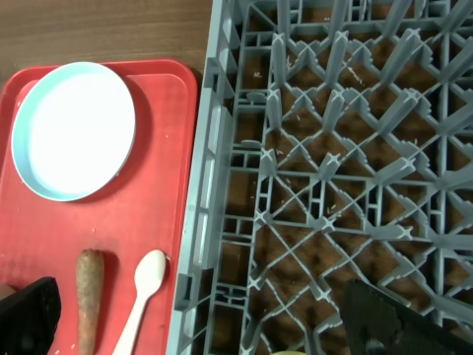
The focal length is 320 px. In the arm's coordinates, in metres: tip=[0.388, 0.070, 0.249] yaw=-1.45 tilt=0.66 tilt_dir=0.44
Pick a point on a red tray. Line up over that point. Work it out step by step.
Red tray: pixel (33, 233)
Where the gripper would land: (257, 256)
Offset right in the picture ≈ -0.292 m
Offset up in the picture ≈ 0.021 m
Picture right, in the arm's axes = (cos(yaw), sin(yaw)) = (cos(-1.45), sin(-1.45)) = (0.121, -0.993)
Picture up, in the arm's axes = (-sin(yaw), cos(yaw)) = (0.993, 0.121)
Move = offset right × picture right + offset up × picture up = -0.292 × (0.121, -0.993) + 0.021 × (0.993, 0.121) = (-0.014, 0.292) m
Target = tip + move = (0.388, 0.070) + (-0.014, 0.292) = (0.374, 0.362) m
Distance to move = √((-0.014)² + 0.292²) = 0.292 m
Lined up before the move (within 0.02 m)? 0.292 ≥ 0.02, so no
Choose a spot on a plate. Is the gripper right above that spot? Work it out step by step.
Plate: pixel (75, 121)
Where the gripper would land: (257, 256)
Offset right in the picture ≈ -0.236 m
Offset up in the picture ≈ 0.169 m
Picture right, in the arm's axes = (cos(yaw), sin(yaw)) = (cos(-1.45), sin(-1.45)) = (0.121, -0.993)
Picture up, in the arm's axes = (-sin(yaw), cos(yaw)) = (0.993, 0.121)
Move = offset right × picture right + offset up × picture up = -0.236 × (0.121, -0.993) + 0.169 × (0.993, 0.121) = (0.139, 0.255) m
Target = tip + move = (0.388, 0.070) + (0.139, 0.255) = (0.527, 0.325) m
Distance to move = √(0.139² + 0.255²) = 0.290 m
Lined up (within 0.02 m)? 0.290 ≥ 0.02, so no
